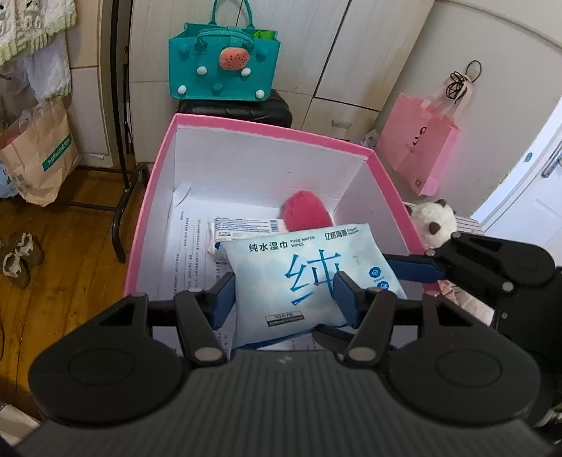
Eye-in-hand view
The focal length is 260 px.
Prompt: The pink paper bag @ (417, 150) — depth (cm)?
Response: 78.5 cm.

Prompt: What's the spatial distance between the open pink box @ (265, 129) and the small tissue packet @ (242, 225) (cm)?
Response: 9.6 cm.

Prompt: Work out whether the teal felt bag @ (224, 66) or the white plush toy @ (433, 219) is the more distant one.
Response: The teal felt bag.

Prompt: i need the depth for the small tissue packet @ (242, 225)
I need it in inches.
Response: 10.3 in.

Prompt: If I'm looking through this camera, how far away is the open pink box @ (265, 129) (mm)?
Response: 231 mm.

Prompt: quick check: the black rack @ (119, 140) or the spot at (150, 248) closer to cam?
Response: The spot at (150, 248).

